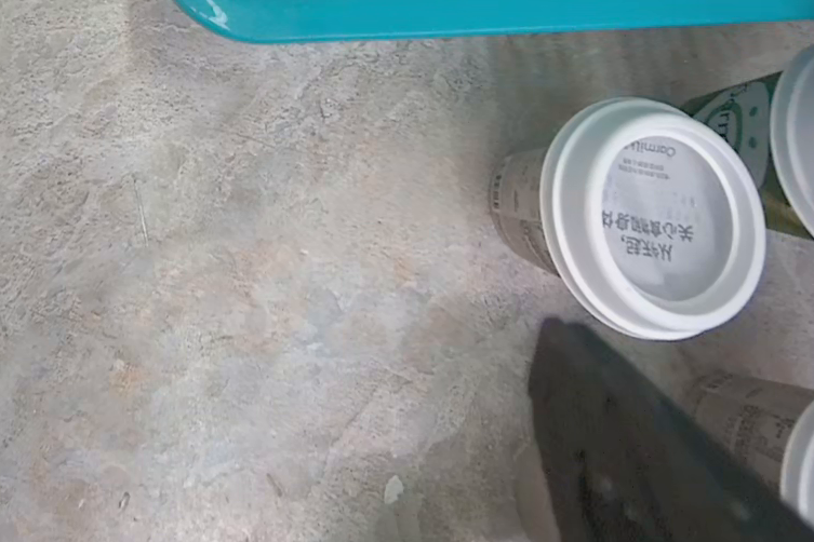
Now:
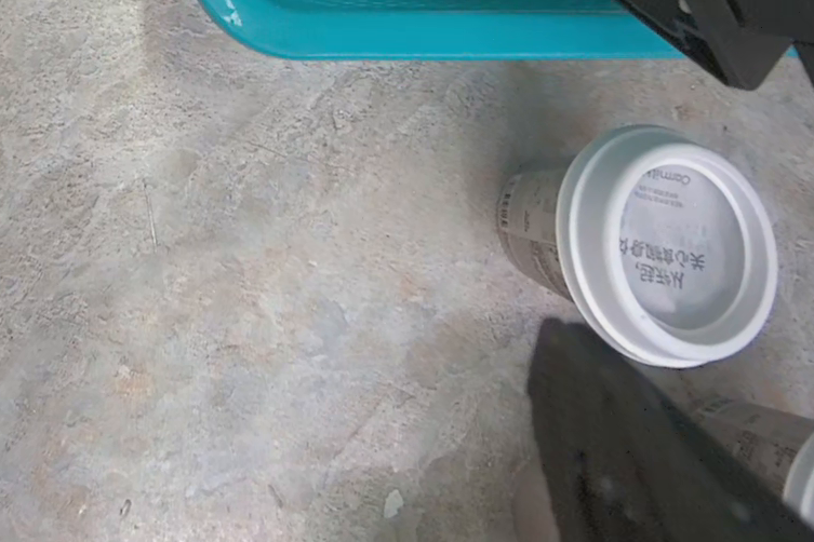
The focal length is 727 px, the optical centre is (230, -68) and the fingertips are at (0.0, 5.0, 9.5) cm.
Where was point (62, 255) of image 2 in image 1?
[54, 252]
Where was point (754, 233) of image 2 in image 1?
[740, 201]
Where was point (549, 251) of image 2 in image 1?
[536, 228]
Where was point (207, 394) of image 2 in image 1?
[202, 385]
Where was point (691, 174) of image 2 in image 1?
[674, 145]
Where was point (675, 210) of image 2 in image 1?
[661, 182]
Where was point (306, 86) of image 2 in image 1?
[292, 76]
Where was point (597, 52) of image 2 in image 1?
[584, 23]
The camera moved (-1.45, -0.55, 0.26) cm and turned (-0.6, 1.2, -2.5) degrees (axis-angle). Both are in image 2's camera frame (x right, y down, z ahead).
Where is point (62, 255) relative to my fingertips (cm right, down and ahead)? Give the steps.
Same point in image 1: (54, 252)
Lens distortion: small
Corrected for the turn = (54, 252) rotated by (0.6, -1.2, 2.5) degrees = (25, 236)
Parallax in x = 25 − 62 = -37 px
Pixels from centre = 25 − 230 = -205 px
Depth = (focal length × move right − pixels from centre × move ahead) / parallax = (727 × (-1.45) − (-205) × 0.26) / (-37) = (-1054.15 − (-53.3)) / (-37) = -1000.85 / (-37) = 27.1 cm
Right of the camera ≈ -6.2 cm
Down from the camera ≈ 11.3 cm
From the fingertips = (right, down, depth) − fingertips = (-6.2, 11.3, 27.1) − (0.0, 5.0, 9.5) = (-6.2, 6.3, 17.6) cm
Between the fingers? no
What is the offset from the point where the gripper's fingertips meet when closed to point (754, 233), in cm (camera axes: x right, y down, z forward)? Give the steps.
Same point in image 1: (740, 201)
Lens distortion: small
Corrected for the turn = (740, 201) rotated by (0.6, -1.2, 2.5) degrees = (704, 210)
Parallax in x = 704 − 754 = -50 px
Pixels from centre = 704 − 230 = 474 px
Depth = (focal length × move right − pixels from centre × move ahead) / parallax = (727 × (-1.45) − 474 × 0.26) / (-50) = (-1054.15 − 123.24) / (-50) = -1177.39 / (-50) = 23.5 cm
Right of the camera ≈ 17.0 cm
Down from the camera ≈ 9.1 cm
From the fingertips = (right, down, depth) − fingertips = (17.0, 9.1, 23.5) − (0.0, 5.0, 9.5) = (17.0, 4.1, 14.0) cm
Between the fingers? no
